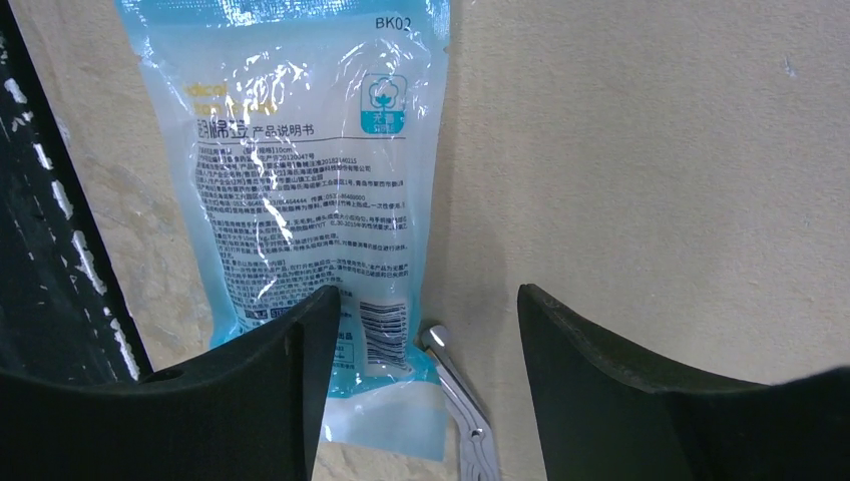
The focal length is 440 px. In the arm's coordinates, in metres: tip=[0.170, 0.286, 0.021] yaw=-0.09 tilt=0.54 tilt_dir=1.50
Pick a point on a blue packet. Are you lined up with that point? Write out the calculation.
Blue packet: pixel (296, 84)
Spot straight below the gripper: (429, 276)
Offset right in the image ≈ -0.039 m
Offset up in the image ≈ 0.068 m
Image right, in the arm's axes = (cos(yaw), sin(yaw)) = (cos(-0.09), sin(-0.09)) = (0.996, -0.090)
Image up, in the arm's axes = (-sin(yaw), cos(yaw)) = (0.090, 0.996)
Move = offset right * image right + offset up * image up = -0.039 * (0.996, -0.090) + 0.068 * (0.090, 0.996) = (-0.033, 0.071) m
Target = tip + move = (0.170, 0.286) + (-0.033, 0.071) = (0.137, 0.357) m
Distance to move = sqrt((-0.033)^2 + 0.071^2) = 0.078 m
Lined up (within 0.02 m)? 0.078 >= 0.02, so no
